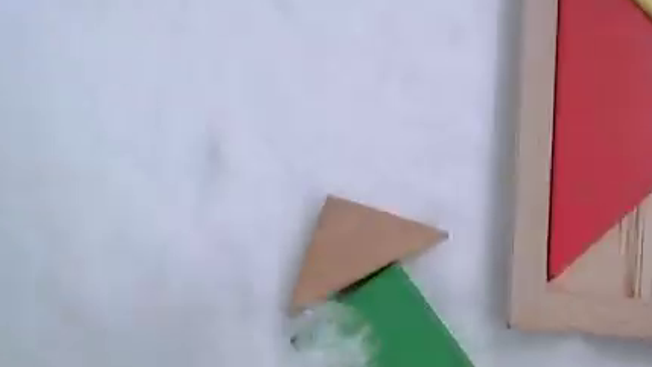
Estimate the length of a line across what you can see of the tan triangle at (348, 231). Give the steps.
Physical size ≈ 2.3 cm
Opposite edges: (331, 195), (370, 274)
Size in the image = √((370 - 331)² + (274 - 195)²) = 88 px
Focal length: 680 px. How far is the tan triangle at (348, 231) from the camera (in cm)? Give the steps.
Depth = focal length × physical size / size in the image = 680 × 2.3 / 88 = 17.8 cm
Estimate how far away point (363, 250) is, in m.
0.178
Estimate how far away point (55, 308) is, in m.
0.190
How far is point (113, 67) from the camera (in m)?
0.198
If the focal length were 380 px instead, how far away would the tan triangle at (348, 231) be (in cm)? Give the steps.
Depth = focal length × physical size / size in the image = 380 × 2.3 / 88 = 9.9 cm
